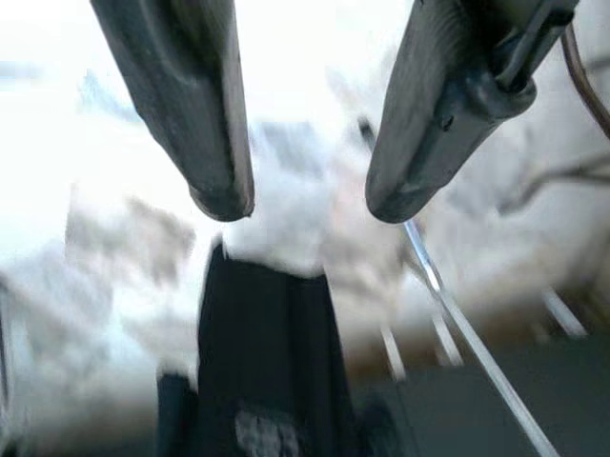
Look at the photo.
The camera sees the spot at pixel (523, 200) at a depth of 106.6 centimeters.
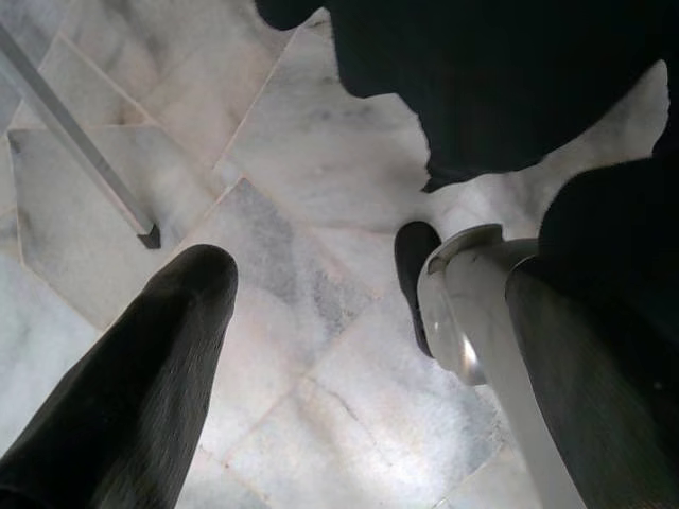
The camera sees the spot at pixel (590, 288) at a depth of 7.7 centimeters.
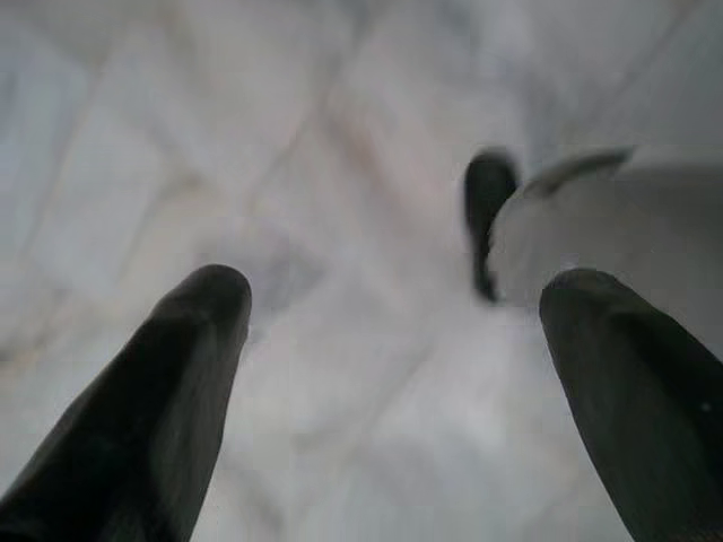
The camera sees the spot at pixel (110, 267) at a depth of 60.8 centimeters.
